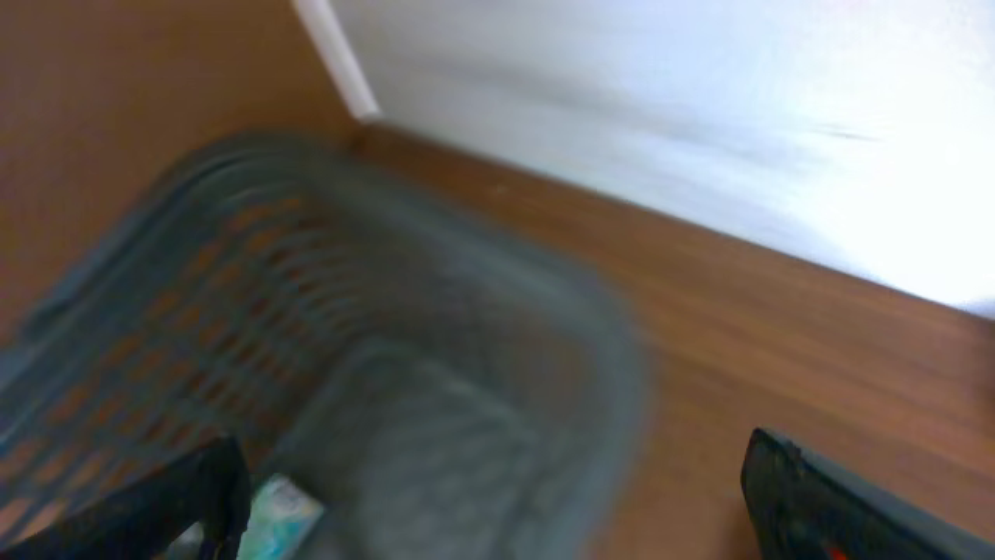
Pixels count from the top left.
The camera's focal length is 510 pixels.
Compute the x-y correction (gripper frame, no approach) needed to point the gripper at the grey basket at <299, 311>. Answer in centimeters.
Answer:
Left: 18.3 centimeters / down: 15.6 centimeters
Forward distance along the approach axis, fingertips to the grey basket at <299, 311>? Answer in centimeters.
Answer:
33.0 centimeters
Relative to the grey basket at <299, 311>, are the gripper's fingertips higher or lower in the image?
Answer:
Lower
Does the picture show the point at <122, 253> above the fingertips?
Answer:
Yes
